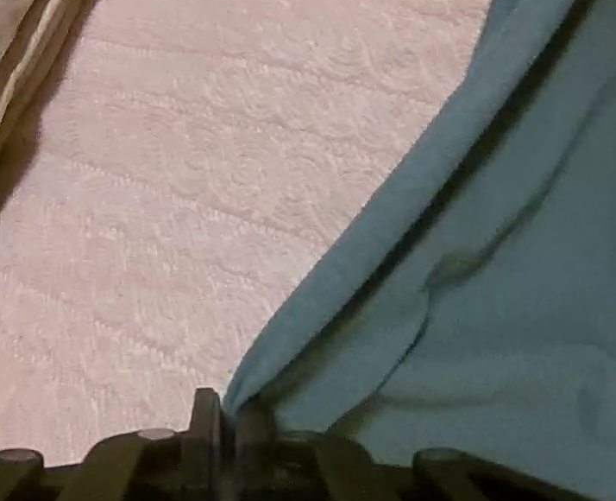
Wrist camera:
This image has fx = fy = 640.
Measured from the camera, the spot at pixel [475, 390] is 21.3 centimeters away.
Measured from the camera, the spot at pixel [24, 168] is 29.0 centimeters away.
Measured from the camera, the spot at pixel [352, 273] is 21.6 centimeters away.
Measured from the camera, the spot at pixel [312, 204] is 24.8 centimeters away.
Measured from the camera, the spot at pixel [251, 69] is 27.6 centimeters away.
Measured from the camera, the spot at pixel [254, 224] is 25.3 centimeters away.
distance from the spot at pixel [352, 273] to the spot at pixel [23, 53] is roughly 19.8 centimeters
Looking through the camera, the spot at pixel [23, 53] is about 28.5 centimeters away.
